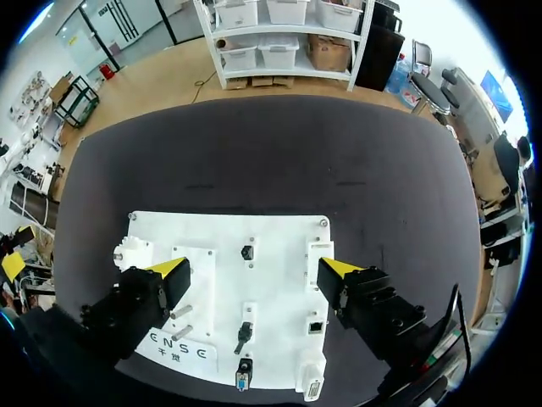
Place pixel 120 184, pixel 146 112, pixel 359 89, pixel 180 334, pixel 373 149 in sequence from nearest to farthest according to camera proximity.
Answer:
pixel 180 334
pixel 373 149
pixel 120 184
pixel 359 89
pixel 146 112

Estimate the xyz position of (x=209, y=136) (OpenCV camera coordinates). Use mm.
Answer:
(-85, -102, 274)

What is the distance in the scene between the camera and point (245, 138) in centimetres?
26.6

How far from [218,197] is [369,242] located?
0.704 feet

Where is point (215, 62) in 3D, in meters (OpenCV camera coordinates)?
(-0.347, -1.033, 1.042)

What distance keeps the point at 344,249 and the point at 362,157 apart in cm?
14.3

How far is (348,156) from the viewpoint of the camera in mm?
243

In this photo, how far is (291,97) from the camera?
0.29 m

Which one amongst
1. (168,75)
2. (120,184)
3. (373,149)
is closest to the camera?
(373,149)

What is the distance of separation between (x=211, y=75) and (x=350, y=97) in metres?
1.26

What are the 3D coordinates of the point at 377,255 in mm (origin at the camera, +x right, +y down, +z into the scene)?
(155, 77, 195)

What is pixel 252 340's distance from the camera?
0.17 metres

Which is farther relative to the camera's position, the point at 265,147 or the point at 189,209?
the point at 265,147

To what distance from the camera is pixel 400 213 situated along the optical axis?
20.8 cm

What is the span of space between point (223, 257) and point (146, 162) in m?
0.22

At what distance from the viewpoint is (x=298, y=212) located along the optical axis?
224 millimetres

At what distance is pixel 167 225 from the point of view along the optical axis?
0.23 m

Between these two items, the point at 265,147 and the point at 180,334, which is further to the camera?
the point at 265,147

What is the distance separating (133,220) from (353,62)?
155.7 centimetres

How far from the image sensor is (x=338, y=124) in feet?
0.86

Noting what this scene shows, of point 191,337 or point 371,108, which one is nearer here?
point 191,337

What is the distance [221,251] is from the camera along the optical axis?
20.9cm

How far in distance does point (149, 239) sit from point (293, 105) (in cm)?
31.8
